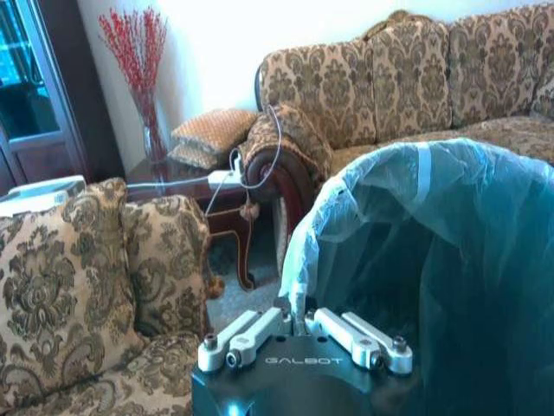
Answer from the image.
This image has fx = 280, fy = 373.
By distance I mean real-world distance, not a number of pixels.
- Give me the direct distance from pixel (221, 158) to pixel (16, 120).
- 131 centimetres
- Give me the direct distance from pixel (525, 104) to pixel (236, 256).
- 211 centimetres
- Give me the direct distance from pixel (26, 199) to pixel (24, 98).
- 54 centimetres
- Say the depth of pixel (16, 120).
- 175 centimetres
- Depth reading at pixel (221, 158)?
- 168 centimetres
